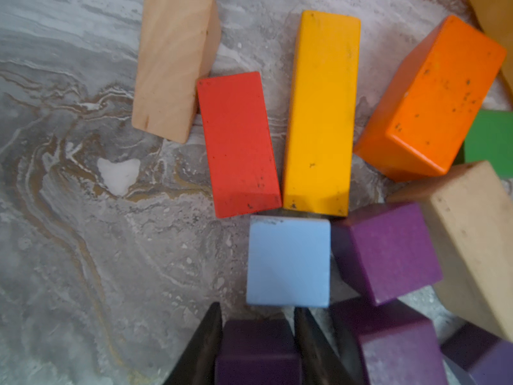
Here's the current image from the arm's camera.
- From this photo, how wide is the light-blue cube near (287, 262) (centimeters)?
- 3.0 cm
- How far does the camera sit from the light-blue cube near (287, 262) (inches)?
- 3.1 in
